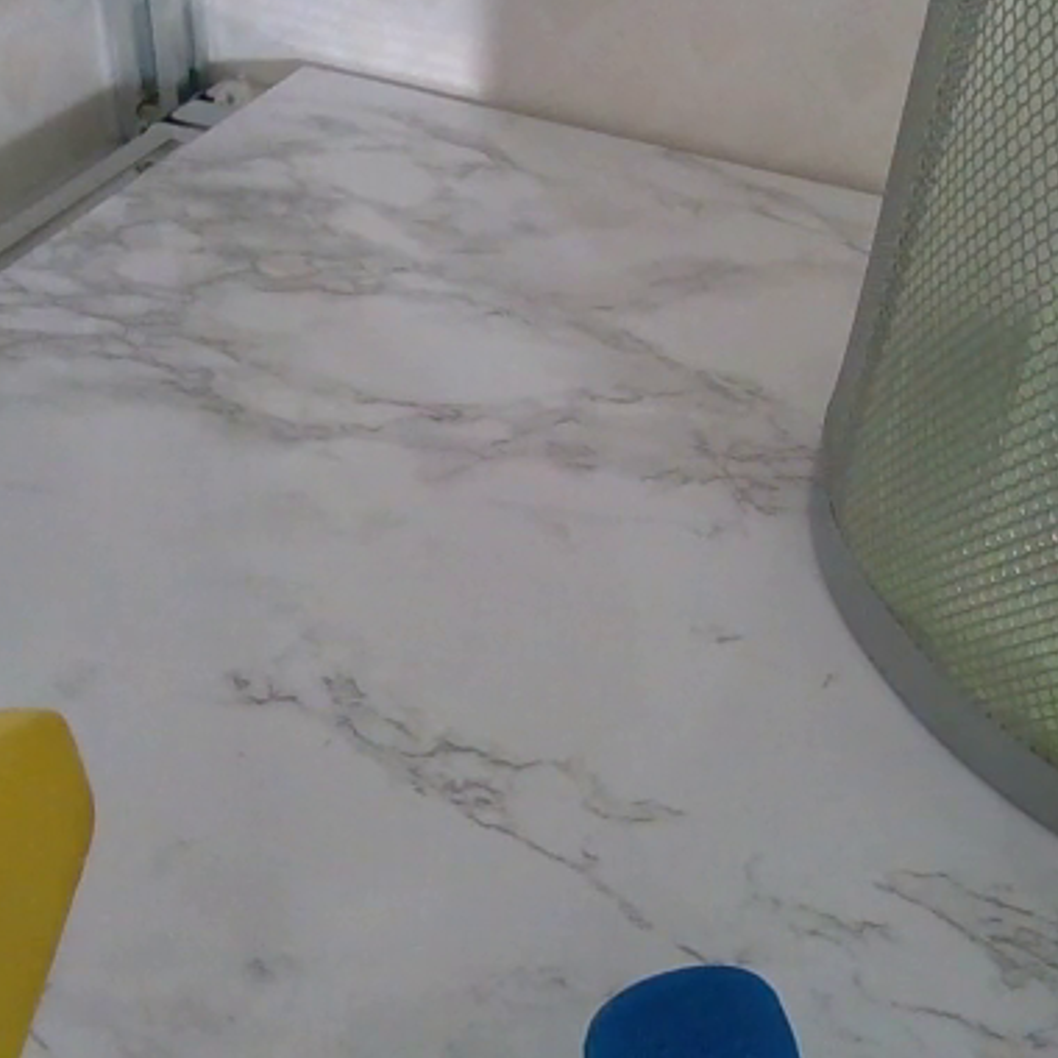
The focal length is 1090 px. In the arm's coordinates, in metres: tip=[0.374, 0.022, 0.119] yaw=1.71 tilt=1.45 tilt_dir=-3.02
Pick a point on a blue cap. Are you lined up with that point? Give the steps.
Blue cap: at (694, 1042)
Where the gripper would land, going straight down: below the picture
Gap right in the picture ≈ 0.020 m
Gap up in the picture ≈ 0.010 m
Picture right, in the arm's axes = (cos(yaw), sin(yaw)) = (cos(1.71), sin(1.71)) = (-0.139, 0.990)
Picture up, in the arm's axes = (-sin(yaw), cos(yaw)) = (-0.990, -0.139)
Move = gap right · picture right + gap up · picture up = 0.020 · (-0.139, 0.990) + 0.010 · (-0.990, -0.139) = (-0.013, 0.018) m
Target = tip + move = (0.374, 0.022) + (-0.013, 0.018) = (0.361, 0.040) m
Distance to move = √((-0.013)² + 0.018²) = 0.022 m
Lined up (within 0.02 m)? 0.022 ≥ 0.02, so no
